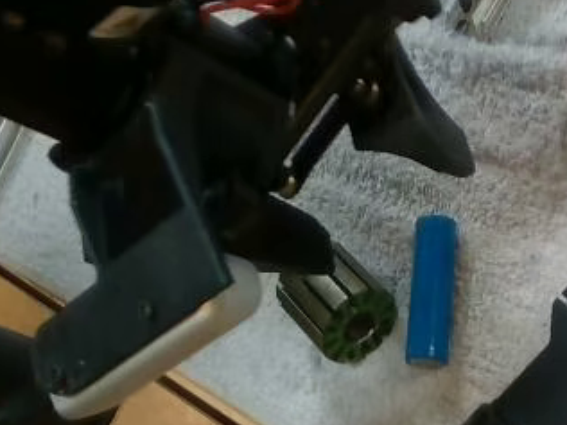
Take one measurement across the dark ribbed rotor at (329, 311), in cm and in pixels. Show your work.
True size ≈ 3.9 cm
Edge pixels: (306, 332), (371, 274)
Size in the image = √((371 - 306)² + (332 - 274)²) = 87 px
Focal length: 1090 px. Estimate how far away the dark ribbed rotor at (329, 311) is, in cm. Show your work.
Distance = focal length · true size / size in the image = 1090 · 3.9 / 87 = 48.9 cm
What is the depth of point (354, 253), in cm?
51.6
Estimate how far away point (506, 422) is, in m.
0.421
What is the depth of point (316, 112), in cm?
35.8
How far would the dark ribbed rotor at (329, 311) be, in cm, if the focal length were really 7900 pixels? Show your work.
Distance = focal length · true size / size in the image = 7900 · 3.9 / 87 = 354.1 cm
